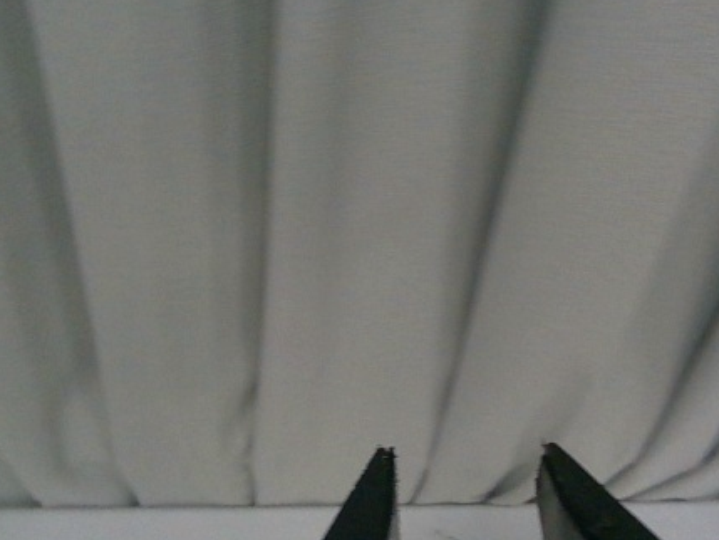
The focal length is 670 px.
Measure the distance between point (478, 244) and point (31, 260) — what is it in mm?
190

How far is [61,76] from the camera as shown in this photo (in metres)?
0.227

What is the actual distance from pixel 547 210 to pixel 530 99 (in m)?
0.043

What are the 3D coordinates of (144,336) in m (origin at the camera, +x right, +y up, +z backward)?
(-0.095, -0.030, -0.299)

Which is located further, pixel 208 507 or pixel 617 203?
pixel 208 507

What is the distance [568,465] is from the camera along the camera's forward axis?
8.9 centimetres

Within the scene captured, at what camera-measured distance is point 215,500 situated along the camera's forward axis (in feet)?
1.338

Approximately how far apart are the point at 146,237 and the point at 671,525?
0.375 meters

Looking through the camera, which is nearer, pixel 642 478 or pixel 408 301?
pixel 408 301

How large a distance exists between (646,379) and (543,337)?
3.69 inches

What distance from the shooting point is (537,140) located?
25.0cm

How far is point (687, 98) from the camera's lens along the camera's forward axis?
229 millimetres

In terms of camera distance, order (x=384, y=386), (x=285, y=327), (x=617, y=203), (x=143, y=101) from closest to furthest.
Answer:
(x=143, y=101) → (x=617, y=203) → (x=285, y=327) → (x=384, y=386)

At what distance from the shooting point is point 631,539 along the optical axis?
0.073 metres

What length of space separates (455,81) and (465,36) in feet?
0.053

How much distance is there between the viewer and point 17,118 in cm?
25.0

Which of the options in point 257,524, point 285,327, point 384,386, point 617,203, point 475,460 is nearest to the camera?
point 617,203

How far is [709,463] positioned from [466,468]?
0.485 feet

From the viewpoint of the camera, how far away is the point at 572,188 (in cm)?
25.5

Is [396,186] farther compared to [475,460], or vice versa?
[475,460]

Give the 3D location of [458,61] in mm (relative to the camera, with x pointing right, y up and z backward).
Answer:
(36, 76, -246)

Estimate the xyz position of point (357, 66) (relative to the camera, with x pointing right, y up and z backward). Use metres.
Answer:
(0.000, 0.071, -0.240)

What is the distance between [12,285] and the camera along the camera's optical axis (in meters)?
0.284
